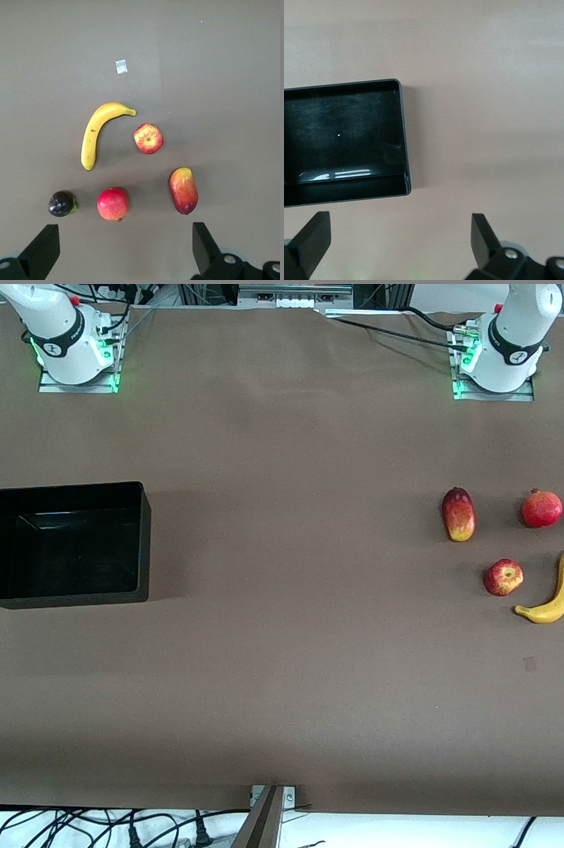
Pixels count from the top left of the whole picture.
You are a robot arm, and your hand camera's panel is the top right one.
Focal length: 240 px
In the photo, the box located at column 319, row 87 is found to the left of the gripper.
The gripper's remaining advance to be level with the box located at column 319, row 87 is 31.8 centimeters.
